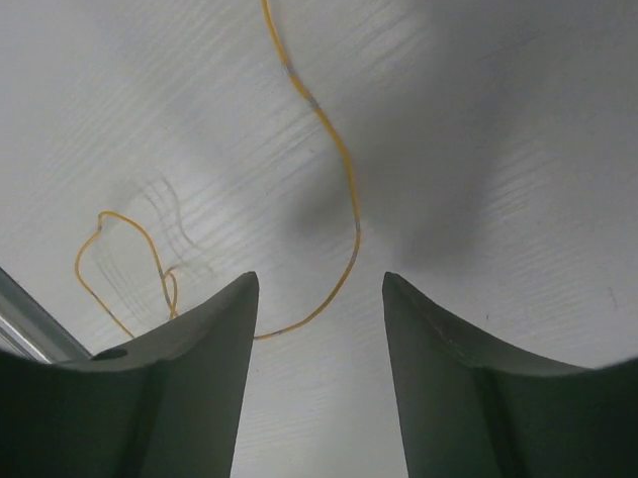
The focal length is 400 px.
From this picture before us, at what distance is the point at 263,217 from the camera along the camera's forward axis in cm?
17.4

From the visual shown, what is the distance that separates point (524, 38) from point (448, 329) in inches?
3.73

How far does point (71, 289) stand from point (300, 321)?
0.459ft

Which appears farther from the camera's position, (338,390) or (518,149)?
(338,390)

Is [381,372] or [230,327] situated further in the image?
[381,372]

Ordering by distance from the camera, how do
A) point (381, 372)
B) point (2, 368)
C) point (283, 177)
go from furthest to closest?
point (381, 372)
point (283, 177)
point (2, 368)

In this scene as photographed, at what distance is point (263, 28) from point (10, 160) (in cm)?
14.7

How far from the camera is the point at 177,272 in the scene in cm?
20.2

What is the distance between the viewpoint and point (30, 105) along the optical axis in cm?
17.2

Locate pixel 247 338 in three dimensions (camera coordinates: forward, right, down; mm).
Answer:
(135, -25, 34)

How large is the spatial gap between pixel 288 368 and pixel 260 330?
29 mm

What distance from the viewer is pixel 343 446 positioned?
0.245 metres

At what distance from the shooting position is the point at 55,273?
225 millimetres

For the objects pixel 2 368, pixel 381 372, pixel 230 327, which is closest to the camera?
pixel 2 368

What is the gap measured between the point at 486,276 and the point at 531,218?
0.099ft

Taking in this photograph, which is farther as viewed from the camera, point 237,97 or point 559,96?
point 237,97

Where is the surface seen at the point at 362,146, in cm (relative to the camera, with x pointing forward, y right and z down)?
(14.8, 1.6, -3.5)

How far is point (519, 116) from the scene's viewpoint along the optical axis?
0.131 meters

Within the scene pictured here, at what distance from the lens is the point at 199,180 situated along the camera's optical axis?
172mm

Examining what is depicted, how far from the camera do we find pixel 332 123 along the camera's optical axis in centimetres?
14.7

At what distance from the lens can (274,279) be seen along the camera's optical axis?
19.0 centimetres

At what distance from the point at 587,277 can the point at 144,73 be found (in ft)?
0.634

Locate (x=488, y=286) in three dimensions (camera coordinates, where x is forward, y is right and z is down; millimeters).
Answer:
(166, 73, 20)
